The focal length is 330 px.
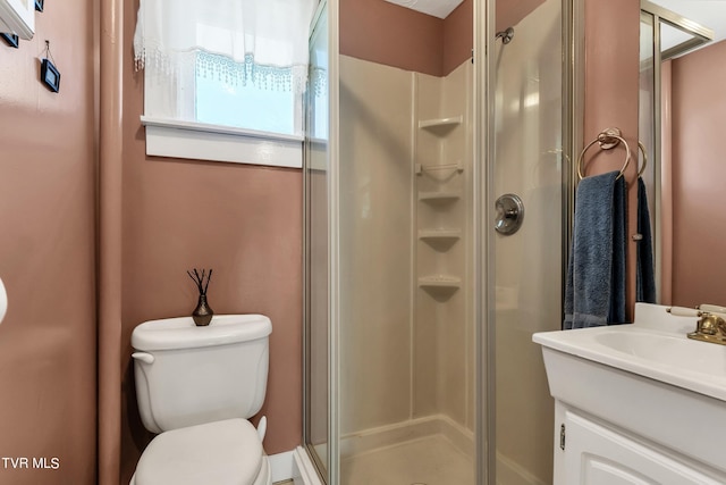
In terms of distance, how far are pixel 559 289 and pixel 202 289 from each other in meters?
1.39

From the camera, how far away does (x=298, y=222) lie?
5.43 ft

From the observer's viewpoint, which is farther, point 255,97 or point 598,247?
point 255,97

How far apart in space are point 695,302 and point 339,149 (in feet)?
4.28

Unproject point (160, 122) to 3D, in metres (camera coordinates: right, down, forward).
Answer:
(-0.83, -0.49, 1.37)

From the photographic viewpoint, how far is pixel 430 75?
190 cm

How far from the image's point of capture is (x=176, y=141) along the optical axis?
4.67 feet

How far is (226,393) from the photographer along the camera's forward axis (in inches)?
50.8

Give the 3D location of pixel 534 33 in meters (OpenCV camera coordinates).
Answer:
(0.55, -0.67, 1.07)

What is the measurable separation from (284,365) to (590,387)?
4.31ft

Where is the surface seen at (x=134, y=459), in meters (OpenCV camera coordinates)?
(-0.94, 0.89, 1.38)

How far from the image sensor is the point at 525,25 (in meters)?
1.06

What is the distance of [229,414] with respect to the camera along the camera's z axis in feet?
4.28

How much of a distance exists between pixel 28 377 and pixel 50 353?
0.12 meters

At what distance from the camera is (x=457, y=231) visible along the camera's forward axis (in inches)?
71.6

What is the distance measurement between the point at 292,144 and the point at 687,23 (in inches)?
55.0

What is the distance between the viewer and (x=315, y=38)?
1.53m

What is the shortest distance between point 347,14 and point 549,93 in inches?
41.1

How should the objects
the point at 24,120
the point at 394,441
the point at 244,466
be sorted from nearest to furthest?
1. the point at 24,120
2. the point at 244,466
3. the point at 394,441

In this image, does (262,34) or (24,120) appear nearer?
(24,120)

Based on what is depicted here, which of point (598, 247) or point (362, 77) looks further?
point (362, 77)

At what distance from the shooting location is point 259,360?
1.35m

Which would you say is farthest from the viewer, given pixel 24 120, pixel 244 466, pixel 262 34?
pixel 262 34
